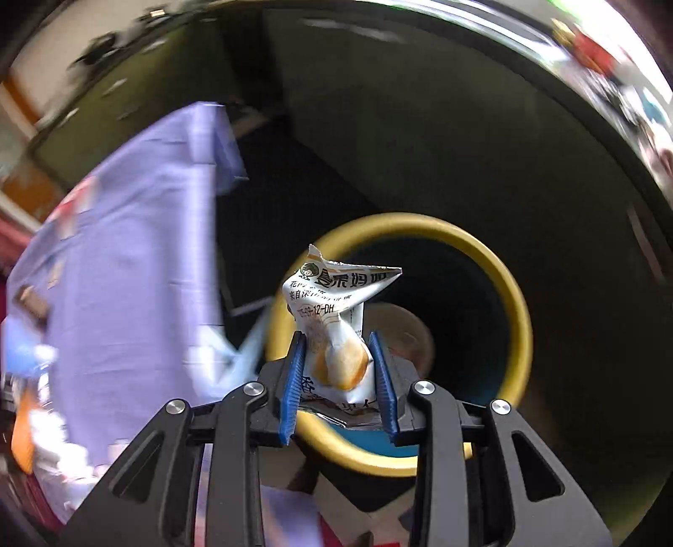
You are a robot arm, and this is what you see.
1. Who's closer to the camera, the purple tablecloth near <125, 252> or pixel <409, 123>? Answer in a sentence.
In the depth comparison of the purple tablecloth near <125, 252> and pixel <409, 123>, the closer one is the purple tablecloth near <125, 252>.
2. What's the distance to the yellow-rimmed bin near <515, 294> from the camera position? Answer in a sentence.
Seen from the camera, the yellow-rimmed bin near <515, 294> lies at a depth of 7.8in.
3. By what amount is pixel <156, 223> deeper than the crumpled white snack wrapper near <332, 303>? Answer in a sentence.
The difference in camera distance, pixel <156, 223> minus the crumpled white snack wrapper near <332, 303>, is 3.9in.
